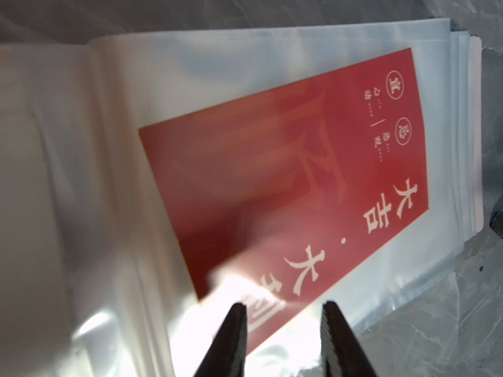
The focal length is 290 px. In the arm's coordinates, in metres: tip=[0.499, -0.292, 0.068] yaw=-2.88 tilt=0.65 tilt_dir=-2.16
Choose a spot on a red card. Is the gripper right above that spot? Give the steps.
Red card: at (291, 173)
Where the gripper would land: (255, 283)
Gap right in the picture ~ 0.017 m
Gap up in the picture ~ 0.040 m
Picture right, in the arm's axes = (cos(yaw), sin(yaw)) = (cos(-2.88), sin(-2.88)) = (-0.966, -0.259)
Picture up, in the arm's axes = (-sin(yaw), cos(yaw)) = (0.259, -0.966)
Move = gap right * picture right + gap up * picture up = 0.017 * (-0.966, -0.259) + 0.040 * (0.259, -0.966) = (-0.006, -0.043) m
New position = tip + move = (0.499, -0.292) + (-0.006, -0.043) = (0.493, -0.335) m
Length of the move = sqrt((-0.006)**2 + (-0.043)**2) = 0.043 m
Lined up (within 0.02 m)? 0.043 >= 0.02, so no
